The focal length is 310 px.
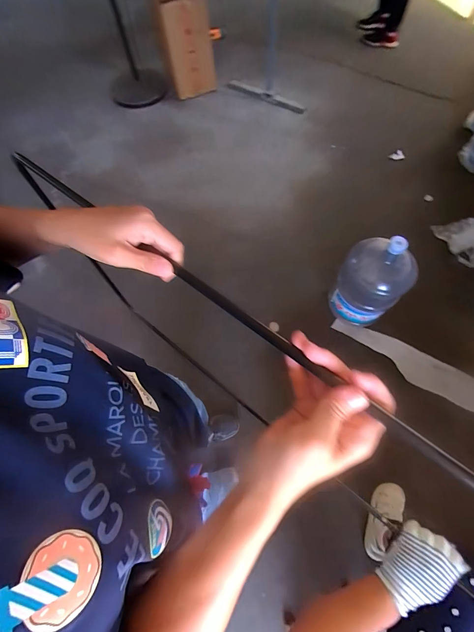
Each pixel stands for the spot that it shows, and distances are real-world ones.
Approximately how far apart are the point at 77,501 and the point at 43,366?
9.0 cm

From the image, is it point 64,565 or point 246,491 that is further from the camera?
point 246,491

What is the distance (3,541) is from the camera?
150 mm

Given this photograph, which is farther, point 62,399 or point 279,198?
point 279,198

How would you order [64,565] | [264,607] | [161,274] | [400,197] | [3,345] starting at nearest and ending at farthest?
[64,565]
[3,345]
[161,274]
[264,607]
[400,197]

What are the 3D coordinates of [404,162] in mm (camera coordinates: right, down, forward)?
(967, -885, 1767)

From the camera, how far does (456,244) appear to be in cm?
155.9

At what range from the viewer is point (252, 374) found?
3.418 feet

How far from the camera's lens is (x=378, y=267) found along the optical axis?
3.774 feet

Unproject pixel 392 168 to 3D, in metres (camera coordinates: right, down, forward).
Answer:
(0.918, -0.872, 1.810)

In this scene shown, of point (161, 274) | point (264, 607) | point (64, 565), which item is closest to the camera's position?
point (64, 565)

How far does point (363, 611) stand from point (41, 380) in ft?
2.032

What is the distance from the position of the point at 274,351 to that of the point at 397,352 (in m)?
0.767

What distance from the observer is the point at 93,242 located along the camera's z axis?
27.3 centimetres

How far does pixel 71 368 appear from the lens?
0.750 feet

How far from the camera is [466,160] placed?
1782 mm

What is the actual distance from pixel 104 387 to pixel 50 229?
6.09 inches

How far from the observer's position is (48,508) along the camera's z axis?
0.172m

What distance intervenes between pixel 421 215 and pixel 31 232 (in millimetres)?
1966

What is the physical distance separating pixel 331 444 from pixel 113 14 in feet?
9.351

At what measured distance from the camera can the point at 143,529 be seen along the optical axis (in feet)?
0.744

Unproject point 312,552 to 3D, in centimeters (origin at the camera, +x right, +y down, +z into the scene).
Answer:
(27.6, 86.1, 111.6)

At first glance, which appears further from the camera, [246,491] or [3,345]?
[246,491]
